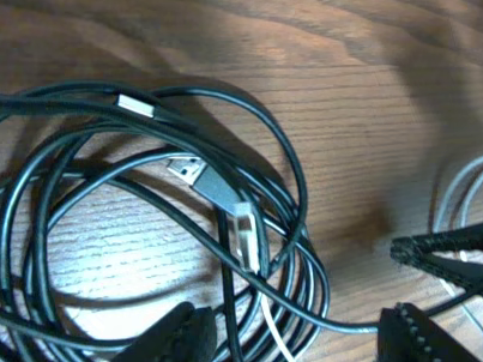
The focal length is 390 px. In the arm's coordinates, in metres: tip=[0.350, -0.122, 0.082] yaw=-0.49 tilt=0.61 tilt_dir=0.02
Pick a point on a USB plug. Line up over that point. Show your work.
USB plug: pixel (186, 167)
Where the gripper would land: (194, 239)
Gap right in the image ≈ -0.001 m
Gap up in the image ≈ 0.029 m
Image right, in the arm's axes = (cos(yaw), sin(yaw)) = (cos(-0.49), sin(-0.49)) = (0.882, -0.471)
Image up, in the arm's axes = (-sin(yaw), cos(yaw)) = (0.471, 0.882)
Move = gap right × image right + gap up × image up = -0.001 × (0.882, -0.471) + 0.029 × (0.471, 0.882) = (0.013, 0.026) m
Goal = tip + move = (0.350, -0.122) + (0.013, 0.026) = (0.363, -0.096) m
Distance to move = √(0.013² + 0.026²) = 0.029 m
Lined up already (within 0.02 m)? 0.029 ≥ 0.02, so no
